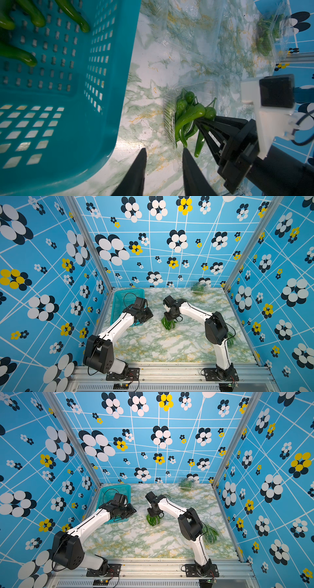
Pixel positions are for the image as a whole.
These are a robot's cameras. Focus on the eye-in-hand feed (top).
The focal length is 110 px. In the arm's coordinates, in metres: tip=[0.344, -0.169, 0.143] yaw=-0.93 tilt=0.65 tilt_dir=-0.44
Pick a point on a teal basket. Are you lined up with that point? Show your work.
Teal basket: at (101, 101)
Going straight down, the gripper lands at: (122, 111)
Error right in the image ≈ -0.038 m
Error up in the image ≈ 0.042 m
Image right, in the arm's axes = (cos(yaw), sin(yaw)) = (cos(-0.93), sin(-0.93)) = (0.598, -0.802)
Image up, in the arm's axes = (-sin(yaw), cos(yaw)) = (0.802, 0.598)
Move = error right × image right + error up × image up = -0.038 × (0.598, -0.802) + 0.042 × (0.802, 0.598) = (0.011, 0.056) m
Goal = tip + move = (0.344, -0.169) + (0.011, 0.056) = (0.355, -0.113) m
Distance to move = √(0.011² + 0.056²) = 0.057 m
Lined up (within 0.02 m)? 0.057 ≥ 0.02, so no
